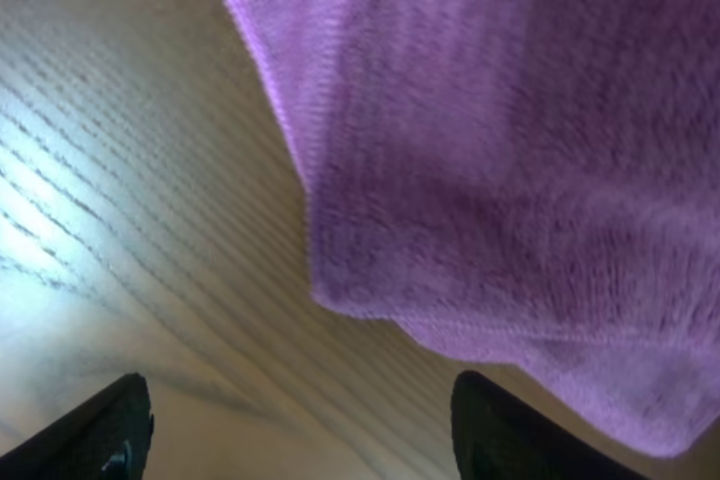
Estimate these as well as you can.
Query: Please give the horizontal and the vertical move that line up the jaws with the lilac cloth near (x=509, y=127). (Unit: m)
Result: 0.074 m to the right, 0.044 m up
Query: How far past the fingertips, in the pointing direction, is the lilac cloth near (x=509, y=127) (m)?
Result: 0.085 m
